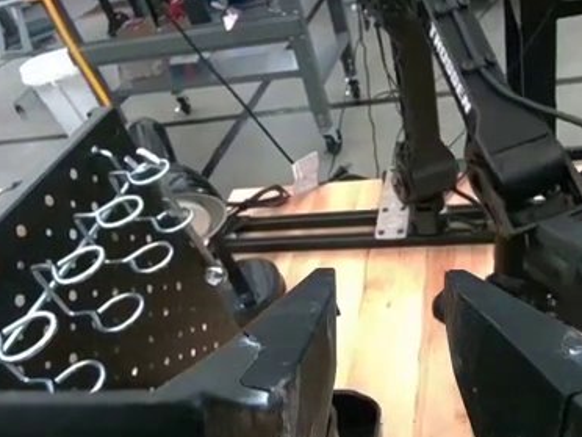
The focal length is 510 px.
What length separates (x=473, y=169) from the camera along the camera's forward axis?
0.42m

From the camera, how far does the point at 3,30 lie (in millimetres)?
3756

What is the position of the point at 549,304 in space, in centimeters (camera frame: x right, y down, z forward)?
(22.4, 7.5, 41.6)

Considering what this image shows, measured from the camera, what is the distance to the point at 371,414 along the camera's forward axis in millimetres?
495

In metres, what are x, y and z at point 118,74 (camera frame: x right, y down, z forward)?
(-0.972, -0.820, 2.988)

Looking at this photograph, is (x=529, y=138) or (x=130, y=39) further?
(x=130, y=39)

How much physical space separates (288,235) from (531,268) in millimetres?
525

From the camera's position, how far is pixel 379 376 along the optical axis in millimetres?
628

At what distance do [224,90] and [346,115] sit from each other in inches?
42.21

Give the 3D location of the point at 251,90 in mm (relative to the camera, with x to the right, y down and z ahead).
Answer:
(-257, -857, 3421)

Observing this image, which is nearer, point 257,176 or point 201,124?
point 257,176

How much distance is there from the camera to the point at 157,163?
0.31 m

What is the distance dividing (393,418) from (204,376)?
572 mm

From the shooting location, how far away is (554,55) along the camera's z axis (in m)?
1.10

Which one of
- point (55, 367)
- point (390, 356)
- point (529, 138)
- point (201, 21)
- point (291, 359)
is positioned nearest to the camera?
point (291, 359)

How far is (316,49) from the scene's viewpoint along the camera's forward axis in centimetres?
251.3

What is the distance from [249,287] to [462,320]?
697 mm

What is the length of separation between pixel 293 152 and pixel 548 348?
2625 mm

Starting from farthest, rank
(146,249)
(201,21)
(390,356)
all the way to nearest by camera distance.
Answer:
1. (201,21)
2. (390,356)
3. (146,249)

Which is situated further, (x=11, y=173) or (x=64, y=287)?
(x=11, y=173)

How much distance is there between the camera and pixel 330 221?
2.853 ft

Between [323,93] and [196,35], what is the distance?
623 mm

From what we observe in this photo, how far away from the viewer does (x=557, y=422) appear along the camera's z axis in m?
0.06
